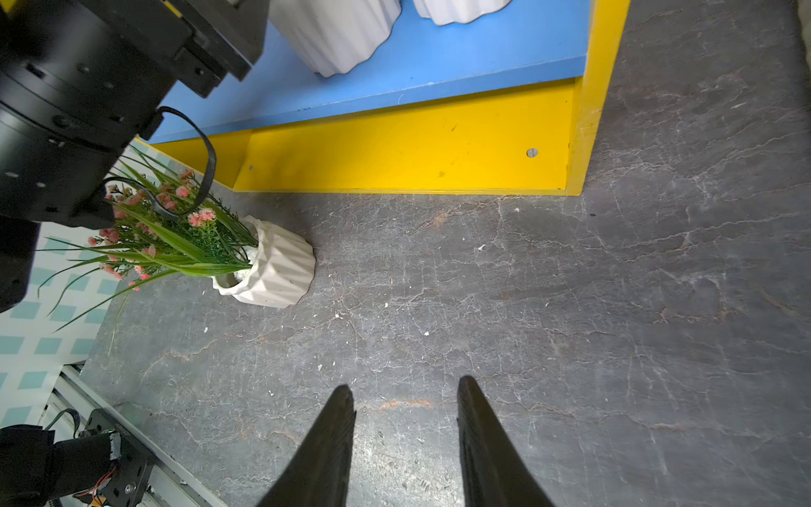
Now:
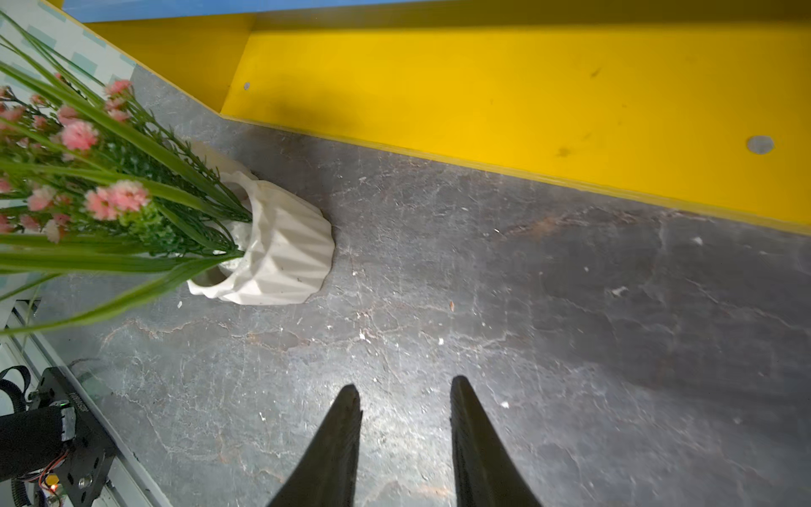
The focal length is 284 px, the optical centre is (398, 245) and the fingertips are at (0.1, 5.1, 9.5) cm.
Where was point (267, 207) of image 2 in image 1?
[267, 233]
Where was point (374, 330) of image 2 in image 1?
[344, 309]
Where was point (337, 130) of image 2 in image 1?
[313, 185]
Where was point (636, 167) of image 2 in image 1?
[479, 175]
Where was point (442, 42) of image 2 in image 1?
[371, 123]
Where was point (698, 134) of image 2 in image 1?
[506, 152]
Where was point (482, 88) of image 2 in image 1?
[396, 145]
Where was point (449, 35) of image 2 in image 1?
[375, 119]
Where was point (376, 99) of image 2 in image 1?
[335, 162]
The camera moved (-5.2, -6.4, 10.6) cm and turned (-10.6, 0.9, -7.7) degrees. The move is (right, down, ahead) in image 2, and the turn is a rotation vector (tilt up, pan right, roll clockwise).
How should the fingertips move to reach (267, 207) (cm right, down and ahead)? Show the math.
Match in image 1: (267, 233)
Lens distortion: small
Corrected for the turn = (267, 233) rotated by (10.6, -0.9, 7.7) degrees = (264, 160)
Disparity in y = 160 − 207 = -47 px
Pixels from centre = 160 − 245 = -85 px
Depth = (focal length × move down − pixels from centre × move ahead) ÷ disparity = (284 × (-6.4) − (-85) × 10.6) ÷ (-47) = (-1817.6 − (-901)) ÷ (-47) = -916.6 ÷ (-47) = 19.5 cm
Right of the camera = (x − centre x) × depth ÷ focal length = (267 − 398) × 19.5 ÷ 284 = -9.0 cm
Down from the camera = (y − centre y) × depth ÷ focal length = (207 − 245) × 19.5 ÷ 284 = -2.6 cm
From the fingertips = (right, down, depth) − fingertips = (-9.0, -2.6, 19.5) − (0.1, 5.1, 9.5) = (-9.1, -7.7, 10.0) cm
Is that point where the fingertips would close? no
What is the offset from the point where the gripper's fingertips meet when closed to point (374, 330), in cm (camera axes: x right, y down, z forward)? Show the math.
Match in image 1: (344, 309)
Lens distortion: small
Corrected for the turn = (344, 309) rotated by (10.6, -0.9, 7.7) degrees = (336, 248)
Disparity in y = 248 − 330 = -82 px
Pixels from centre = 248 − 245 = 3 px
Depth = (focal length × move down − pixels from centre × move ahead) ÷ disparity = (284 × (-6.4) − 3 × 10.6) ÷ (-82) = (-1817.6 − 31.8) ÷ (-82) = -1849.4 ÷ (-82) = 22.6 cm
Right of the camera ≈ -2.0 cm
Down from the camera ≈ 6.3 cm
From the fingertips = (right, down, depth) − fingertips = (-2.0, 6.3, 22.6) − (0.1, 5.1, 9.5) = (-2.1, 1.2, 13.1) cm
Is that point where the fingertips would close? no
